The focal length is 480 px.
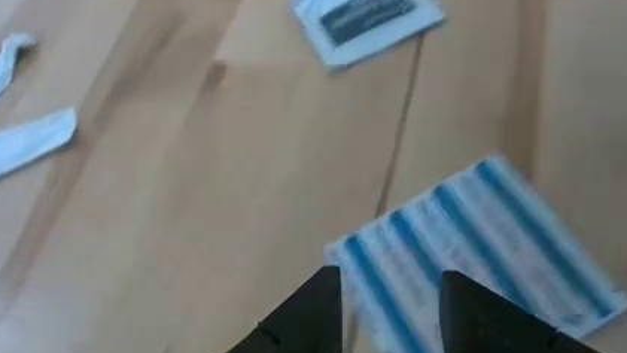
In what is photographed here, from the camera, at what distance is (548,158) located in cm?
14.6

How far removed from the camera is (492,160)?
0.151 m

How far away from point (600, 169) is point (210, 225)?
126mm

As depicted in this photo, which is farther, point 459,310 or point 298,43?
point 298,43

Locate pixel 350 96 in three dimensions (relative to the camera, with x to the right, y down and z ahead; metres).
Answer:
(0.014, -0.030, 0.180)

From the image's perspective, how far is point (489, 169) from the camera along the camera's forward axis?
0.491 feet

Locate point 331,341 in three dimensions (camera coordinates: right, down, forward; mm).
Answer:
(3, 28, 80)

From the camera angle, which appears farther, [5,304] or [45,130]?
[45,130]

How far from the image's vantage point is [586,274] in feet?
0.409

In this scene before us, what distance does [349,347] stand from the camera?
131mm

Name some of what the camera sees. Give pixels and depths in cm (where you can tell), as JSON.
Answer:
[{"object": "blue-striped strip pack", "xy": [477, 271]}, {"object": "square white packet", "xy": [365, 6], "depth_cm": 20.3}]

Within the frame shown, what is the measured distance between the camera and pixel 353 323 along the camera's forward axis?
0.440 feet

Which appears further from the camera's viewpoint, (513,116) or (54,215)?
(54,215)

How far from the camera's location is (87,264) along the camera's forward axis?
0.553 ft

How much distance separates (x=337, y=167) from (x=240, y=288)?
0.051 meters

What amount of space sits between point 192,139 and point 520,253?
0.406 ft

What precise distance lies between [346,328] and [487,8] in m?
0.135

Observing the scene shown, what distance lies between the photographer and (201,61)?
211mm
